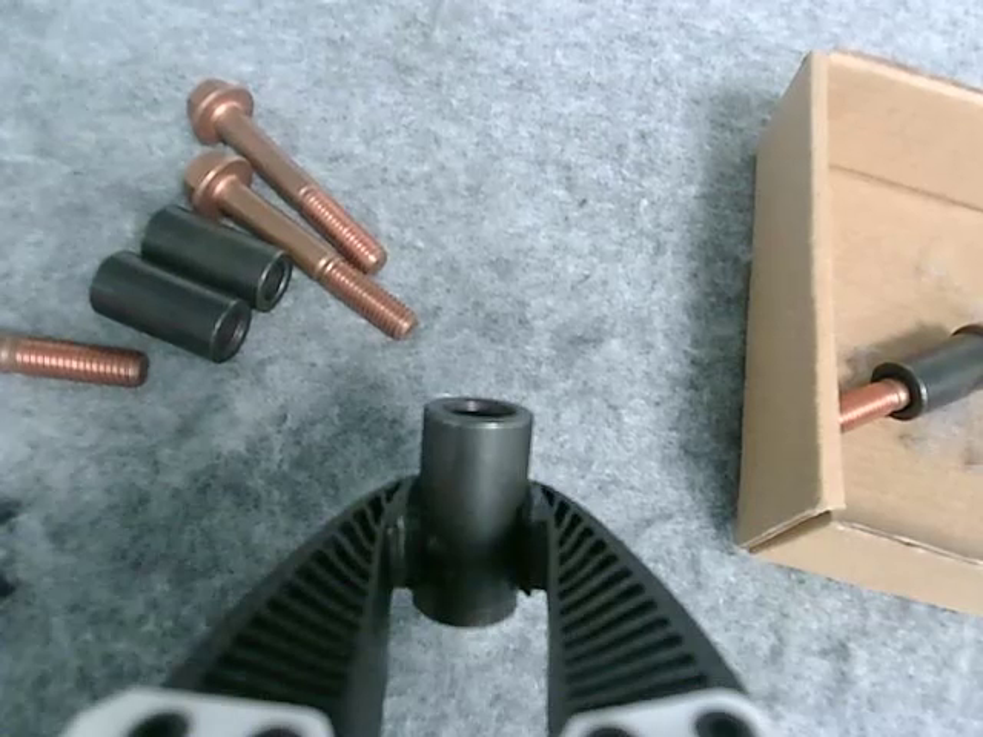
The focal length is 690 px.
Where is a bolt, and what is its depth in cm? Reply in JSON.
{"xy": [220, 106], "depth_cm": 19.6}
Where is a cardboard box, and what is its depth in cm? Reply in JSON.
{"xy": [868, 200], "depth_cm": 24.3}
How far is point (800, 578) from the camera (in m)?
0.176
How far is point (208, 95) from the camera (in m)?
0.194
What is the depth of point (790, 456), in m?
0.159
